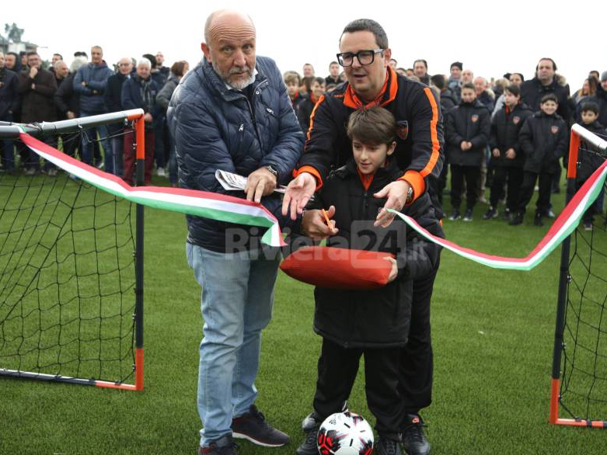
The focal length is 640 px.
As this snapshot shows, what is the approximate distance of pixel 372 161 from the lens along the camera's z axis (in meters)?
2.80

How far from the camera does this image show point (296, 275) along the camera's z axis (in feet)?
8.86

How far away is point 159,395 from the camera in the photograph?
12.3ft

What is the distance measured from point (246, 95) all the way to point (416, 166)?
790mm

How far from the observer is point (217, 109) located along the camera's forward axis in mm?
2683

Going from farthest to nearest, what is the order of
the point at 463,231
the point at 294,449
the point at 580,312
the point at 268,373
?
the point at 463,231
the point at 580,312
the point at 268,373
the point at 294,449

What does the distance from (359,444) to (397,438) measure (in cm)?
23

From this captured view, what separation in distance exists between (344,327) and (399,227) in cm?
52

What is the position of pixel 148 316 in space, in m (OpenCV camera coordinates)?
(-1.20, 0.69, 5.03)

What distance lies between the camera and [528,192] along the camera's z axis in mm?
9459

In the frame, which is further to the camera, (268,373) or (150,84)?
(150,84)

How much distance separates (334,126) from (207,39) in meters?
0.70

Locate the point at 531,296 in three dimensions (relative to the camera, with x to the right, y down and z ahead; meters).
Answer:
(2.11, 0.64, 5.87)

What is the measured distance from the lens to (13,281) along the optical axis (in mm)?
5803

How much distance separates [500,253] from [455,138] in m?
2.66

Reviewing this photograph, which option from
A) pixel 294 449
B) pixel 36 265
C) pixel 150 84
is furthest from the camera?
pixel 150 84

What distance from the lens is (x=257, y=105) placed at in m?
2.79

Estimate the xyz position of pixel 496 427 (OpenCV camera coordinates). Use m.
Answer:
(1.05, 1.09, 3.43)

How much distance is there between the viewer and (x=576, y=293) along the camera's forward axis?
240 inches

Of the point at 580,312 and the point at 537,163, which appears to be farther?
the point at 537,163

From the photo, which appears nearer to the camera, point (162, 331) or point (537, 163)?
point (162, 331)

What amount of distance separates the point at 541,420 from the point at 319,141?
79.7 inches

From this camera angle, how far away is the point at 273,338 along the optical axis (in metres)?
4.64
